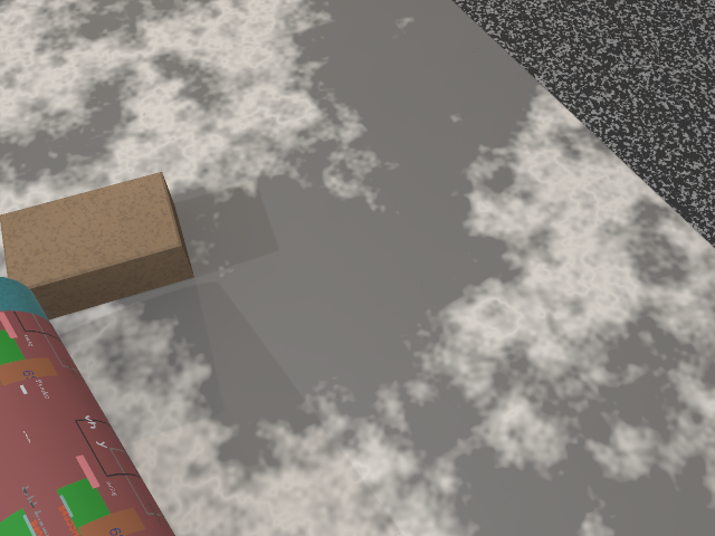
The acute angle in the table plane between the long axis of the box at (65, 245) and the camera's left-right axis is 19 deg.
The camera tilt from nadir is 30 deg.
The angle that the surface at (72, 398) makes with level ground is 59 deg.
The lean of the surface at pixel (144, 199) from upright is 90 deg.
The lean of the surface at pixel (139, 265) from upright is 0 deg.
